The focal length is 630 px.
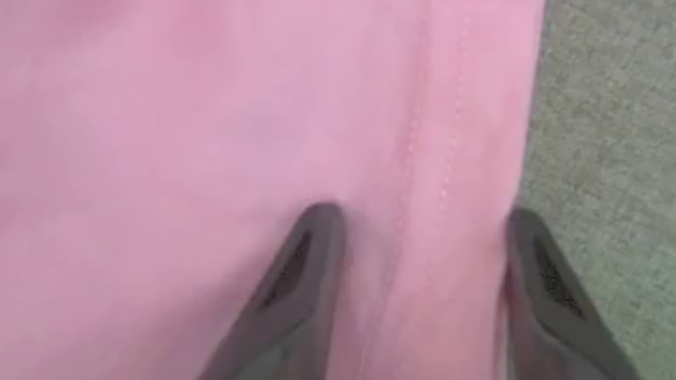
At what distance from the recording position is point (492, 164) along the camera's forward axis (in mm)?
103

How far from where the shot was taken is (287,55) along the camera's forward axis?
10.7cm

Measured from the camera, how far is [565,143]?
96 millimetres

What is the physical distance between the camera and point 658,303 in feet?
0.302

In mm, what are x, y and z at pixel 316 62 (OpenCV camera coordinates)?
(-3, -22, 107)

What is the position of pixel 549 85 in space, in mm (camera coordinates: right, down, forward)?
(34, -17, 98)

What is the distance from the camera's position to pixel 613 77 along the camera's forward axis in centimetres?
9.6

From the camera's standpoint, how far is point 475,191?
103 mm

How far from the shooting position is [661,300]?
92 millimetres

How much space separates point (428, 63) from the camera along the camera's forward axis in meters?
0.106

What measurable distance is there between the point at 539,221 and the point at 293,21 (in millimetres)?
52

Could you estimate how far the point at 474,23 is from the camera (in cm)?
10.6

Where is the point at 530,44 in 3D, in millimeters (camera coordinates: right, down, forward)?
(33, -25, 105)
